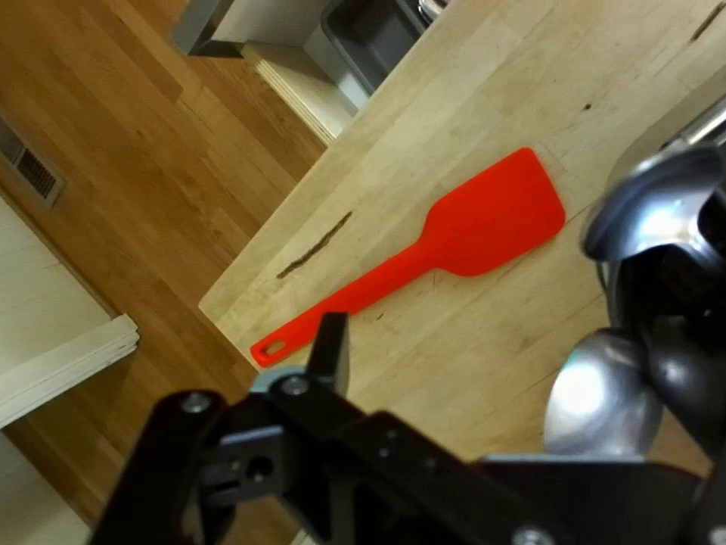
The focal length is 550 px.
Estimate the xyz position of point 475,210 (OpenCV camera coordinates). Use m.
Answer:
(0.068, -0.038, 0.334)

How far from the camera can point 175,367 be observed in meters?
1.80

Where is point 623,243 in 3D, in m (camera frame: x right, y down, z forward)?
(0.070, -0.008, 0.147)

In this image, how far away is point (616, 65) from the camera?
0.29m

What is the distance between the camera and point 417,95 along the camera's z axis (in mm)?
332

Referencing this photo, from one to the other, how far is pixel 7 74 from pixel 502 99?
1.84m

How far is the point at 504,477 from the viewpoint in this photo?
0.09m

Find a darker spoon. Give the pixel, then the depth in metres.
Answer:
[688,371], 0.133 metres

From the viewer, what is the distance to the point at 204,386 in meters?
1.78

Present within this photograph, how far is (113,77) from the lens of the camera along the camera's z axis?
5.051 ft

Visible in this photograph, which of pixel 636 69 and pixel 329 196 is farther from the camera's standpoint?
pixel 329 196

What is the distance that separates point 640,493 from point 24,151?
202.9cm

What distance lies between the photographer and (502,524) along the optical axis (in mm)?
70

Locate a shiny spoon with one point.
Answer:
(601, 398)

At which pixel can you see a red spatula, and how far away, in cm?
(493, 215), 33.0 cm

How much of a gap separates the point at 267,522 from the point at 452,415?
163.9cm

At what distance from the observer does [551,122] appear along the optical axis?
30.7 cm

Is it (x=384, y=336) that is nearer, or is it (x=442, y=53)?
(x=442, y=53)

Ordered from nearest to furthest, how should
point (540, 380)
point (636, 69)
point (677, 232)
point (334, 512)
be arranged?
point (334, 512)
point (677, 232)
point (636, 69)
point (540, 380)

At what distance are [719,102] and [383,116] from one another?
20.1 cm
